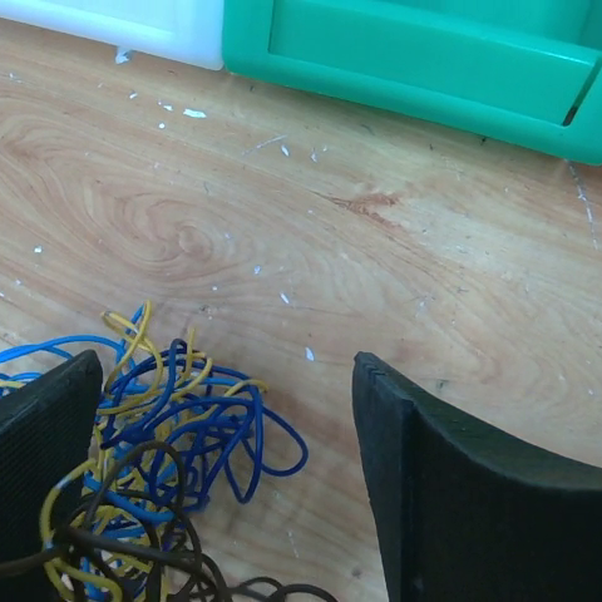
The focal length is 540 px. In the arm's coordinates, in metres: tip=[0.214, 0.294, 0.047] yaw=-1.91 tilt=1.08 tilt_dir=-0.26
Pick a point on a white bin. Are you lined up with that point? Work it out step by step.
White bin: pixel (100, 25)
Where the gripper would land if it went straight down: (246, 376)
Gap right in the picture ~ -0.045 m
Gap up in the picture ~ 0.117 m
Picture right, in the arm's axes = (cos(yaw), sin(yaw)) = (cos(-1.91), sin(-1.91)) = (-0.333, -0.943)
Picture up, in the arm's axes = (-sin(yaw), cos(yaw)) = (0.943, -0.333)
Move = gap right * picture right + gap up * picture up = -0.045 * (-0.333, -0.943) + 0.117 * (0.943, -0.333) = (0.125, 0.003) m
Goal = tip + move = (0.214, 0.294) + (0.125, 0.003) = (0.339, 0.297) m
Length of the move = sqrt(0.125**2 + 0.003**2) = 0.125 m
Lined up (within 0.02 m)? 0.125 >= 0.02, so no
